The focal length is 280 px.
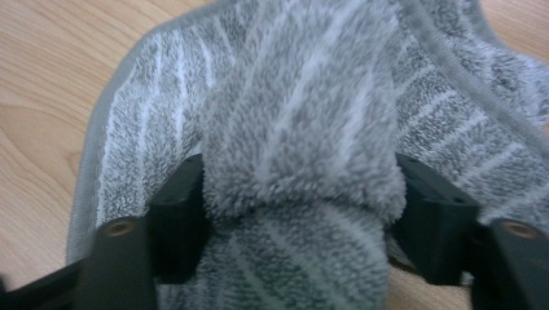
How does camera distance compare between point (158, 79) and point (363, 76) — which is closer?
point (363, 76)

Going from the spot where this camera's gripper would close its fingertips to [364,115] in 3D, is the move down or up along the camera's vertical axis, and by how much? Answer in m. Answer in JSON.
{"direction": "up", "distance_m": 0.019}

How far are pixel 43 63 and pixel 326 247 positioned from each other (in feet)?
0.570

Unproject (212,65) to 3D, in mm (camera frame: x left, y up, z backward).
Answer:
(27, 41, -126)

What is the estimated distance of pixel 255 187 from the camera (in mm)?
75

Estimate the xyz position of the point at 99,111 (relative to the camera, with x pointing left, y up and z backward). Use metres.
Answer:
(0.076, 0.019, -0.122)

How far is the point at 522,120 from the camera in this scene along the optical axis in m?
0.099

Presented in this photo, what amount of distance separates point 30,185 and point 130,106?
66 millimetres

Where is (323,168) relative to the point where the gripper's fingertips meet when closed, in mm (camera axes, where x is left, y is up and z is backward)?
(-4, 5, 39)

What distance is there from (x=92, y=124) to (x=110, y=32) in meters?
0.061

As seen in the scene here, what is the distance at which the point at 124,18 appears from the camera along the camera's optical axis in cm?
15.4

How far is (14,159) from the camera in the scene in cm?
13.6

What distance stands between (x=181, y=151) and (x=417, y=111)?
9.3 cm

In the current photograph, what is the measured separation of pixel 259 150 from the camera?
0.077 meters

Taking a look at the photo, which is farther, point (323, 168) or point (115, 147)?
point (115, 147)

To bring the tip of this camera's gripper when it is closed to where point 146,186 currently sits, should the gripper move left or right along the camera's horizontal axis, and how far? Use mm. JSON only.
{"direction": "left", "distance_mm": 56}

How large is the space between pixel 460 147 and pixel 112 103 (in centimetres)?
13.8

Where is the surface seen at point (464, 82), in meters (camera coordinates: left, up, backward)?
(-0.075, 0.029, -0.110)

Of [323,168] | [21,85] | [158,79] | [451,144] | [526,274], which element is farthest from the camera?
[21,85]

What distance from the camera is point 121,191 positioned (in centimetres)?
10.4

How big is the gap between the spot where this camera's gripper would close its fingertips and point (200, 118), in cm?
4.6

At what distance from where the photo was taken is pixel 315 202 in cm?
7.4

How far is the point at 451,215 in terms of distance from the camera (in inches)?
2.64

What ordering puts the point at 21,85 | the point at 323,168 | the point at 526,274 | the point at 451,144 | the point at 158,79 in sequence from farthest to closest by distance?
the point at 21,85
the point at 158,79
the point at 451,144
the point at 323,168
the point at 526,274

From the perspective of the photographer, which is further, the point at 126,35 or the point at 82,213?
the point at 126,35

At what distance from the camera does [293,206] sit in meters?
0.075

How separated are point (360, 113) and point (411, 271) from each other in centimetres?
6.0
